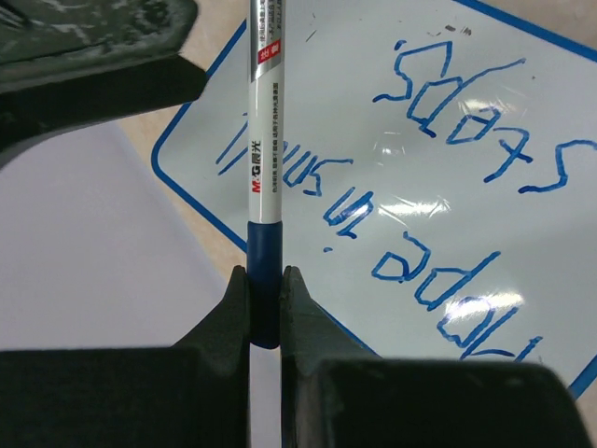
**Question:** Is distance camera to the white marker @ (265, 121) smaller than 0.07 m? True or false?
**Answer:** false

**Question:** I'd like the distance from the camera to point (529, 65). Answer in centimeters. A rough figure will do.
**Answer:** about 24 cm

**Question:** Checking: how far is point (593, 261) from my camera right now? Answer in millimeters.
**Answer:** about 215 mm

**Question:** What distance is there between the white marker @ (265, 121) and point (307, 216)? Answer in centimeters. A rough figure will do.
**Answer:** about 15 cm

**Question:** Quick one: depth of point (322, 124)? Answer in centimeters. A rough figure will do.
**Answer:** about 27 cm

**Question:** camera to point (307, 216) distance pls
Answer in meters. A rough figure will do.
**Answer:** about 0.26 m

